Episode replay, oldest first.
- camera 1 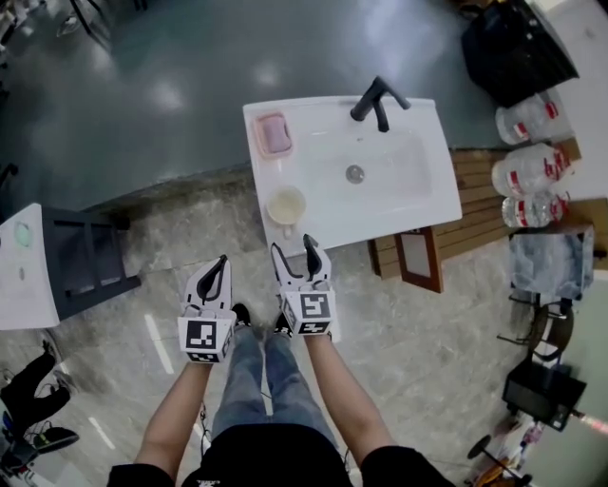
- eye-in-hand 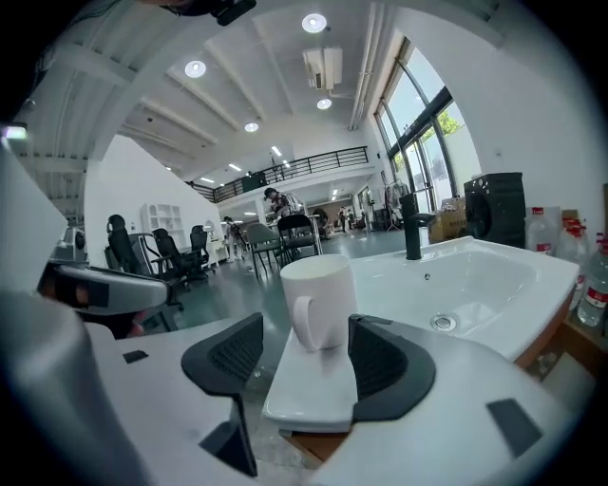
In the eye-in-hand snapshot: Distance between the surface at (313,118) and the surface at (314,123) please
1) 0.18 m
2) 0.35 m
1) 0.18 m

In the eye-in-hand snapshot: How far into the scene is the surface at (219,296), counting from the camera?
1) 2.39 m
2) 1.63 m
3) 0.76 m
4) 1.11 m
2) 1.63 m

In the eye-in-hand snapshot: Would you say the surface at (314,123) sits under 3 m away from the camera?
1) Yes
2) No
2) No

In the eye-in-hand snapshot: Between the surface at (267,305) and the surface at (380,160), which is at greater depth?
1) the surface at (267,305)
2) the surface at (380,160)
2) the surface at (380,160)

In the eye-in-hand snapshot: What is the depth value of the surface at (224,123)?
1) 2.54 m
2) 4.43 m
2) 4.43 m

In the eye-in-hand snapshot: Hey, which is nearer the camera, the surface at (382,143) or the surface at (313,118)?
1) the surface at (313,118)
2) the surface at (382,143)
2) the surface at (382,143)

